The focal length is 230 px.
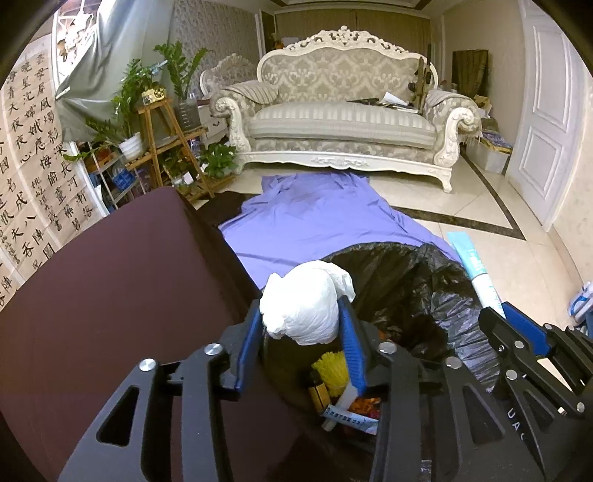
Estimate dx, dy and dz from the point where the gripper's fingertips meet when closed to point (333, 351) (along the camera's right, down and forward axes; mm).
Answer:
(47, 107, 166)

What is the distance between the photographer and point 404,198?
1.30 metres

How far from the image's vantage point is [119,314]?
0.485 ft

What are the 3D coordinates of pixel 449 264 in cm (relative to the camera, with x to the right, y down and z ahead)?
(19.0, 1.7, 24.5)

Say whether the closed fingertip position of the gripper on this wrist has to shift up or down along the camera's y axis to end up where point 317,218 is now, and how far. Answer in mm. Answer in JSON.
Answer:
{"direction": "up", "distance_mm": 205}

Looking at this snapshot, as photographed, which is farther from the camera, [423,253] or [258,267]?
[258,267]

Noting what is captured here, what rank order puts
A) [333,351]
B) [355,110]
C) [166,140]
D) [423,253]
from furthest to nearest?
[355,110] → [166,140] → [333,351] → [423,253]

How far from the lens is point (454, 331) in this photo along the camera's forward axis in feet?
0.72

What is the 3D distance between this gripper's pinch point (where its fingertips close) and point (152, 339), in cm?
11.4

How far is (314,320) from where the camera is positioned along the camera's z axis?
0.10 meters

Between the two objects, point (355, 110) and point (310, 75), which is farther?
point (310, 75)

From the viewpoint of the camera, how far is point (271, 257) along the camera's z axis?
1.03 metres

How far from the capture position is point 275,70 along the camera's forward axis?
156.7 cm

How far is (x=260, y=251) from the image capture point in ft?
3.47

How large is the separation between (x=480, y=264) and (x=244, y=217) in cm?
123.2

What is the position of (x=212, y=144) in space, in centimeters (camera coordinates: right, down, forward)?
(-62.0, -75.3, 141.2)

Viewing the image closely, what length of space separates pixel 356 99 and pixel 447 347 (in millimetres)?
1933

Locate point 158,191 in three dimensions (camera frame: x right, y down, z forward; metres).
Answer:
(-0.224, -0.094, 0.303)

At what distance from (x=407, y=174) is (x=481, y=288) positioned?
1.63 m

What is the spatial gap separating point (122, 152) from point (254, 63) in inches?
129.24

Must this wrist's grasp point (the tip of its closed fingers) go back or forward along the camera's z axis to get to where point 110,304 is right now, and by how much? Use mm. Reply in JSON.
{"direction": "forward", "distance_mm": 25}

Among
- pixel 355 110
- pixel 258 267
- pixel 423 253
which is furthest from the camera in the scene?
pixel 355 110

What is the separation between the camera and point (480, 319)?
118mm

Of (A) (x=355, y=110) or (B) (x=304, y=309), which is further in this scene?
(A) (x=355, y=110)

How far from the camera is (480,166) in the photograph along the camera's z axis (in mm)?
1669

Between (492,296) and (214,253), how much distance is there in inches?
9.98

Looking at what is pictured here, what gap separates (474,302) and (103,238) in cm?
50.2
